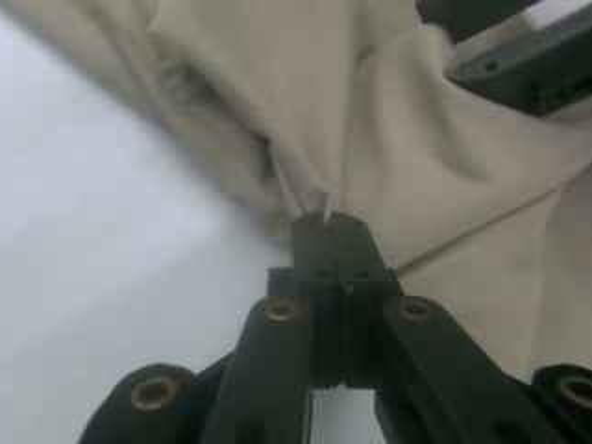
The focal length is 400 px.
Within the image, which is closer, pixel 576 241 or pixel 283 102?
pixel 283 102

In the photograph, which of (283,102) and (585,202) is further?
(585,202)

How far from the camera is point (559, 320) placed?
145mm

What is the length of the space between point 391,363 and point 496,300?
0.068 metres

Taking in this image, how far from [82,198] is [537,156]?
14.7 centimetres

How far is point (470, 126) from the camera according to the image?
5.20 inches

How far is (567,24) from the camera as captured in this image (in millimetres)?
122

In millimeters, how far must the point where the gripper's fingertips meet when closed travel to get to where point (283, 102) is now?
43

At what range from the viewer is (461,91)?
134mm

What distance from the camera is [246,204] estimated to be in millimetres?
107

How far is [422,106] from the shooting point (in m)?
0.134

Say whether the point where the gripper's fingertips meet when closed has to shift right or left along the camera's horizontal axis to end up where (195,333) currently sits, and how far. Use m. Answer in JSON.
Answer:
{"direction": "left", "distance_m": 0.033}

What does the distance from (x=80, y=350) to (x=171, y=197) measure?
4.5cm

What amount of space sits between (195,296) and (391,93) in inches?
3.51

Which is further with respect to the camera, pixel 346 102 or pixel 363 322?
pixel 346 102

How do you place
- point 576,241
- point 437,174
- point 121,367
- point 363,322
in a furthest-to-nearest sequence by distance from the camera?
point 576,241, point 437,174, point 121,367, point 363,322

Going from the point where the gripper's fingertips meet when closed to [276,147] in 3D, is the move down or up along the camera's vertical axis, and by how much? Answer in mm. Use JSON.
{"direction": "up", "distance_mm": 27}

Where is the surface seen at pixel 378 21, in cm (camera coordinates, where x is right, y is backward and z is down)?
(3.4, -16.7, -8.3)

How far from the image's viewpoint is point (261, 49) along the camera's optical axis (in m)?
0.124

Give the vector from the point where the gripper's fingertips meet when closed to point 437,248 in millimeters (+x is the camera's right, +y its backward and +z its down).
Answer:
(35, -5, 0)

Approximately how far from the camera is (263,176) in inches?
4.24

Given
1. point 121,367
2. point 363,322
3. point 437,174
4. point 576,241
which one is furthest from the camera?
point 576,241

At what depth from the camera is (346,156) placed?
12.1 centimetres

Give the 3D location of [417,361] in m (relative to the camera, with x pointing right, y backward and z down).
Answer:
(0.017, -0.057, 0.020)

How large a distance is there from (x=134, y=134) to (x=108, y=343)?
55 millimetres

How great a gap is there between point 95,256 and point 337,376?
74mm

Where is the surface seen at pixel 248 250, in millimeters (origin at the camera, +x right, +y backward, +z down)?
(-12, -102, 7)
